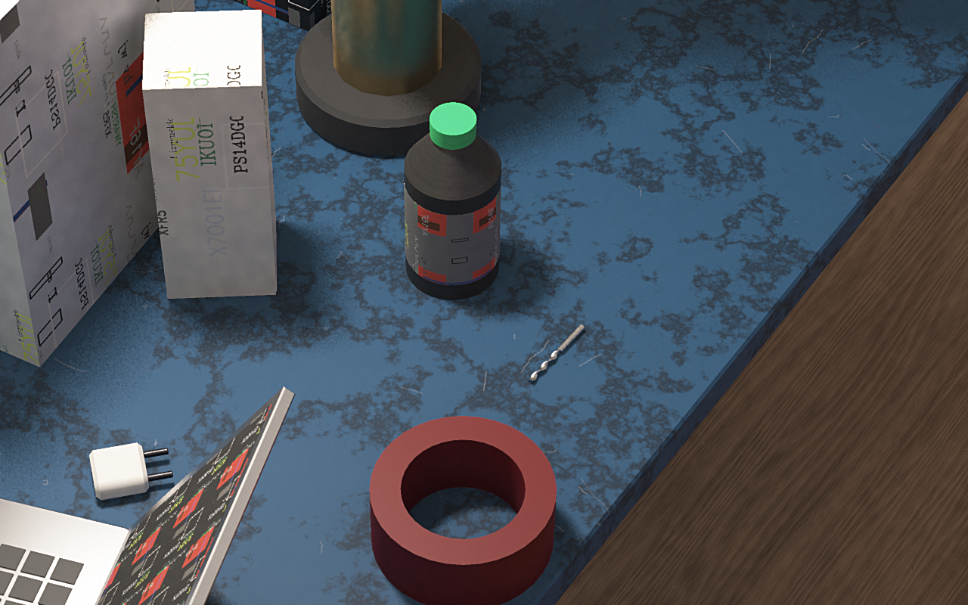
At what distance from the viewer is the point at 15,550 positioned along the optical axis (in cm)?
155.1

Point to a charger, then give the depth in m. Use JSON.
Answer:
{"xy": [123, 470], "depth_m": 1.589}

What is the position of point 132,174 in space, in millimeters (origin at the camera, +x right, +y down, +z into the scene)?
(-233, -85, 1684)

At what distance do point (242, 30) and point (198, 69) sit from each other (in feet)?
0.145

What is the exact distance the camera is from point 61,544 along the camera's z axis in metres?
1.555

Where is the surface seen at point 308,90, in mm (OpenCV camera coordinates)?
(-124, -150, 1795)

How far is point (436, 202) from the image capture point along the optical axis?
1.641m

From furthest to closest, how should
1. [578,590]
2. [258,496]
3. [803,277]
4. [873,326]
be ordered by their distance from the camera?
[873,326] → [578,590] → [803,277] → [258,496]

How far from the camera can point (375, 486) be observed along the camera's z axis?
154.3 cm

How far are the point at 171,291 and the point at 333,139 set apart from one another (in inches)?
7.05

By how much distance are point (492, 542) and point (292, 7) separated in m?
0.531

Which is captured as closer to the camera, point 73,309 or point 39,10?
point 39,10

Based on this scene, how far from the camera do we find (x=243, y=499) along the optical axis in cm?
136.7

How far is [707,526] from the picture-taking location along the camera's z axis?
7.901ft

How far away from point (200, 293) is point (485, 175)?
0.704 feet

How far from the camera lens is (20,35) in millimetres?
1488

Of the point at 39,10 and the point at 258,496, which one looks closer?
the point at 39,10

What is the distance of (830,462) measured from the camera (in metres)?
2.462
